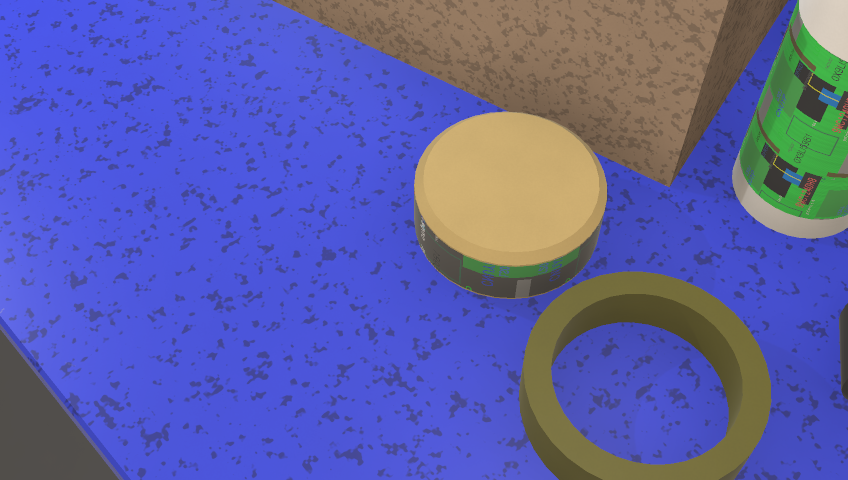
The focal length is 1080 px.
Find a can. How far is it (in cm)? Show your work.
Position in the image: (508, 204)
Opposite edges: (414, 205), (605, 205)
Span in pixels = 605 − 414 = 191 px
True span ≈ 8.3 cm
Distance from the camera = focal length × true span ÷ span in pixels = 1080 × 8.3 ÷ 191 = 46.9 cm
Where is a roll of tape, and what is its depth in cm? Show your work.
Position in the image: (670, 315)
Opposite edges: (521, 375), (768, 375)
Span in pixels = 768 − 521 = 247 px
True span ≈ 9.9 cm
Distance from the camera = focal length × true span ÷ span in pixels = 1080 × 9.9 ÷ 247 = 43.3 cm
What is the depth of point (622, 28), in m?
0.455
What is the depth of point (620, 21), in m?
0.453
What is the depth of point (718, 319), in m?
0.444
